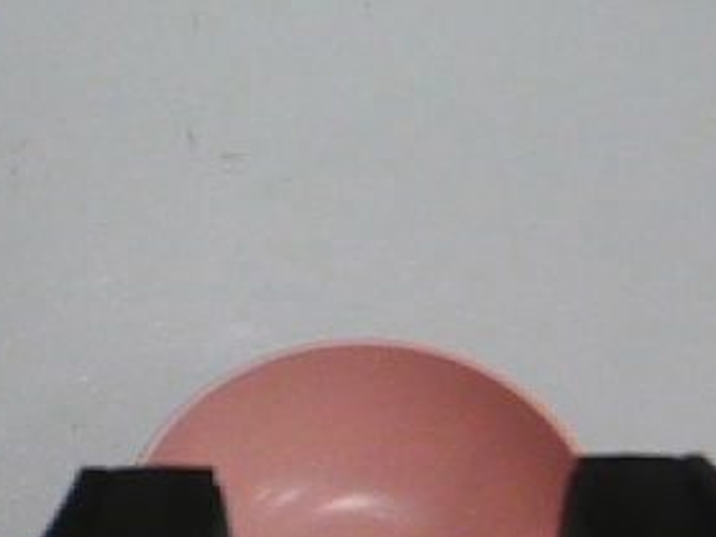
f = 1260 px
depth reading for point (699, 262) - 19.8 in
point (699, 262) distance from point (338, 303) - 5.8 in
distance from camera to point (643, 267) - 19.7 in
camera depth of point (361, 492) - 15.7 in
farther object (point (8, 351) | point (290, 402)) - Point (8, 351)
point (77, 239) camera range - 20.0 in
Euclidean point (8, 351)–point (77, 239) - 2.5 in
